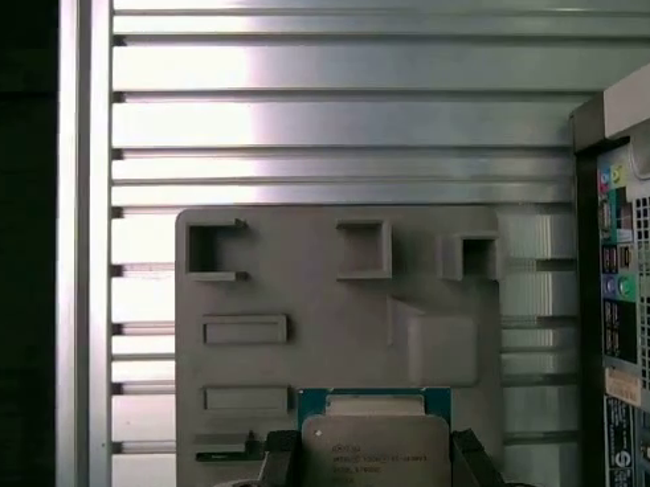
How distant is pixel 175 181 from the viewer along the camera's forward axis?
0.365m

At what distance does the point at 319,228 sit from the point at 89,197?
16.0cm

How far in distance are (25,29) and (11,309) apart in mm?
638

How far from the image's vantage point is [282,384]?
1.148 feet

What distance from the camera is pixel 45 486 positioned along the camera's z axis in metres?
1.182

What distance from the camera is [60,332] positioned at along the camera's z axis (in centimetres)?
35.8

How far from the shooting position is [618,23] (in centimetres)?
36.7

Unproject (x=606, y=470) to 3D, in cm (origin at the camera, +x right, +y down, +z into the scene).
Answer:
(18.7, 15.0, 33.8)

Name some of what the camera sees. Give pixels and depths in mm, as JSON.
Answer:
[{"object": "cpu", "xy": [373, 477], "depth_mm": 147}, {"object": "grey plastic fixture", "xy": [317, 278], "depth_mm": 354}]

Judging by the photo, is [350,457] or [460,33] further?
[460,33]

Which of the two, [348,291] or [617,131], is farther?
[348,291]

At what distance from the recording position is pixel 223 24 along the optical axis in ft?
1.207

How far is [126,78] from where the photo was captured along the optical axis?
36.6 cm

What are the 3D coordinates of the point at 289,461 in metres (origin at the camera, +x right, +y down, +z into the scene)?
(-0.009, 0.055, 0.133)

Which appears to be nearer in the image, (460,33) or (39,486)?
(460,33)

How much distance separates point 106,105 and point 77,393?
198mm

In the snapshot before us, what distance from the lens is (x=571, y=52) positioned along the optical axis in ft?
1.201

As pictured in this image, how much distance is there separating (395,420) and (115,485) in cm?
28.6
